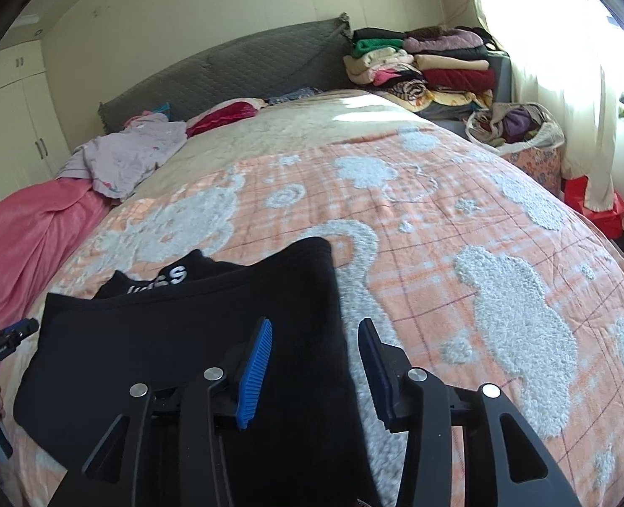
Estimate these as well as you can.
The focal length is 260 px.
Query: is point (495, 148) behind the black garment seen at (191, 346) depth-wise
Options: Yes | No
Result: Yes
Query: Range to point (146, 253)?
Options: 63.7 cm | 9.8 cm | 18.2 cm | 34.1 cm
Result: 34.1 cm
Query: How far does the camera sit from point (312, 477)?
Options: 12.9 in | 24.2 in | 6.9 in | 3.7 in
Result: 3.7 in
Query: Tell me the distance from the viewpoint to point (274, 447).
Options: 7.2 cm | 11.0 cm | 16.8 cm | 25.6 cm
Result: 11.0 cm
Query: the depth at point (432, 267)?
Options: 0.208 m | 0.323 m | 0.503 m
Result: 0.208 m
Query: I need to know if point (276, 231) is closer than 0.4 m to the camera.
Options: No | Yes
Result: Yes
